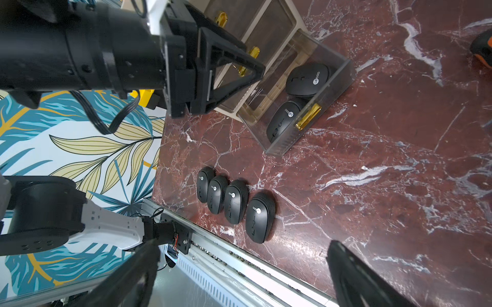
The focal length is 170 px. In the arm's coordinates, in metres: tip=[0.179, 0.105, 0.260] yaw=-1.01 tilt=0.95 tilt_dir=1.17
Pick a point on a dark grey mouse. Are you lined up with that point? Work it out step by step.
Dark grey mouse: pixel (308, 77)
Where the gripper would land, going straight down: (339, 218)
Gap right in the image ~ -0.012 m
Gap up in the image ~ 0.229 m
Image right, in the arm's axes = (cos(yaw), sin(yaw)) = (cos(-1.01), sin(-1.01)) = (0.532, -0.847)
Image up, in the arm's axes = (-sin(yaw), cos(yaw)) = (0.847, 0.532)
Move = gap right * image right + gap up * image up = -0.012 * (0.532, -0.847) + 0.229 * (0.847, 0.532) = (0.188, 0.132) m
Target = tip + move = (0.179, 0.105) + (0.188, 0.132) = (0.367, 0.237) m
Length of the move = sqrt(0.188**2 + 0.132**2) = 0.230 m
Lined up (within 0.02 m)? 0.230 >= 0.02, so no
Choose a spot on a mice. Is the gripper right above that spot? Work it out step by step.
Mice: pixel (236, 191)
Where the gripper would land, going straight down: (339, 218)
Gap right in the image ~ -0.204 m
Gap up in the image ~ 0.045 m
Image right, in the arm's axes = (cos(yaw), sin(yaw)) = (cos(-1.01), sin(-1.01)) = (0.532, -0.847)
Image up, in the arm's axes = (-sin(yaw), cos(yaw)) = (0.847, 0.532)
Move = gap right * image right + gap up * image up = -0.204 * (0.532, -0.847) + 0.045 * (0.847, 0.532) = (-0.070, 0.197) m
Target = tip + move = (0.179, 0.105) + (-0.070, 0.197) = (0.109, 0.302) m
Length of the move = sqrt((-0.070)**2 + 0.197**2) = 0.209 m
Lined up (within 0.02 m)? 0.209 >= 0.02, so no
